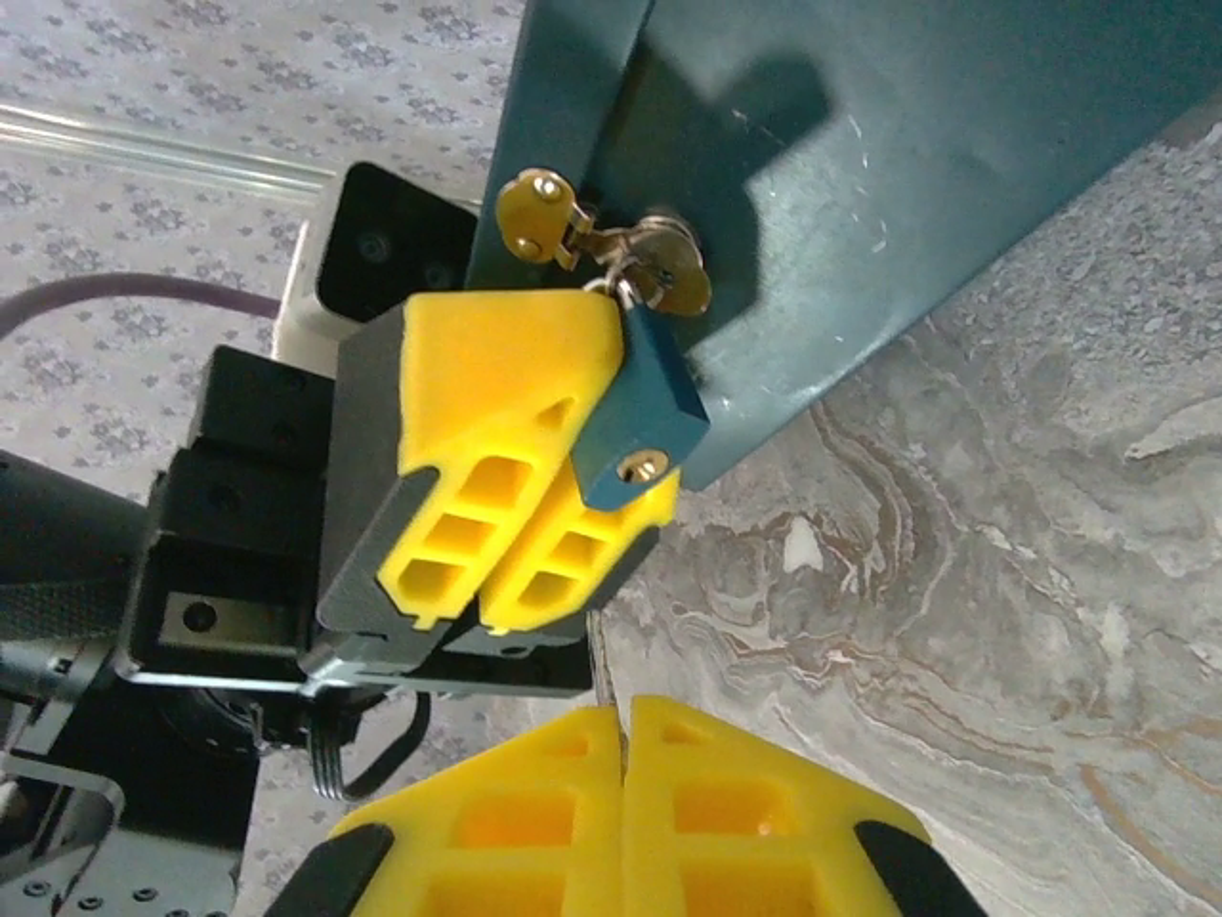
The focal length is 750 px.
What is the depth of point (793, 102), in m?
0.097
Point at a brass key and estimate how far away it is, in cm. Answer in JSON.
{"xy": [667, 264], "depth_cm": 12.5}
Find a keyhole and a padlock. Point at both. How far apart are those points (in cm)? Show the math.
Keyhole: at (646, 465), depth ~ 11.7 cm
Padlock: at (646, 405), depth ~ 11.1 cm
Offset in the image plane ~ 0.9 cm
Depth offset = 11.7 - 11.1 = 0.6 cm
Total distance = sqrt(offset in the image plane**2 + depth offset**2) = sqrt(0.9**2 + 0.6**2) = 1.1 cm
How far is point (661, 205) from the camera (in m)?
0.118
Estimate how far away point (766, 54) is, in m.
0.093
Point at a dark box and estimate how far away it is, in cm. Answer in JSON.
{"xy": [896, 153], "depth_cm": 9.7}
